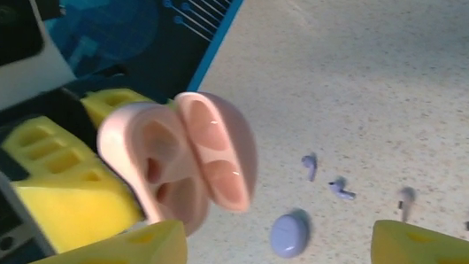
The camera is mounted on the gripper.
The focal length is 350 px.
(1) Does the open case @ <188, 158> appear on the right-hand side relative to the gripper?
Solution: No
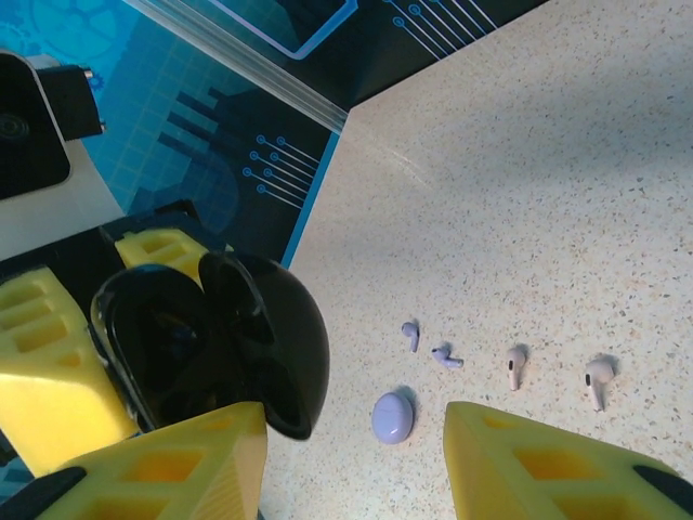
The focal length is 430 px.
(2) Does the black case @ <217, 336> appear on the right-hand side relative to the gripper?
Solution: No
